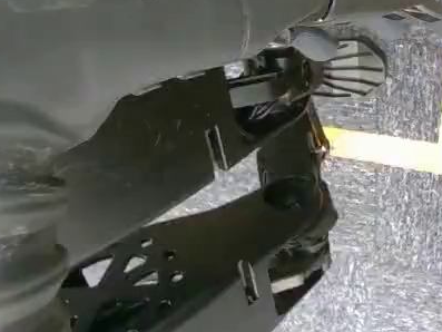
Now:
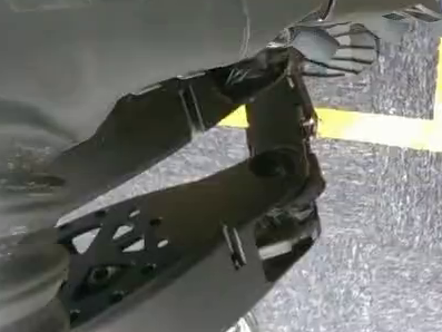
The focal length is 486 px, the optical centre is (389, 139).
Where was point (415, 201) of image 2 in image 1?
[415, 221]
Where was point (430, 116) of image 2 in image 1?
[434, 139]
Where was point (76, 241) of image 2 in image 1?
[86, 272]
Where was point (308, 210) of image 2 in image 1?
[321, 242]
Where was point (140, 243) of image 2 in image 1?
[153, 276]
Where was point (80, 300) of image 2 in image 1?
out of view
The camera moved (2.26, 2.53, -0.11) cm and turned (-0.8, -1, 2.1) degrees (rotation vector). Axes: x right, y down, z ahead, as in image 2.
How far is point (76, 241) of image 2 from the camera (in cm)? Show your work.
Match in image 1: (86, 272)
Lens distortion: small
Corrected for the turn = (86, 272) rotated by (0.8, 1, -2.1) degrees = (104, 274)
Parallax in y = 274 - 241 = 33 px
Pixels from centre = 274 - 139 = 135 px
Depth = (focal length * move down - pixels from centre * move ahead) / parallax = (486 * 2.53 - 135 * (-0.11)) / 33 = (1229.58 - (-14.85)) / 33 = 1244.43 / 33 = 37.7 cm
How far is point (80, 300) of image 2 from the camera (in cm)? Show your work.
Match in image 1: out of view, so can't triangulate
Depth by eye ~ 31.7 cm
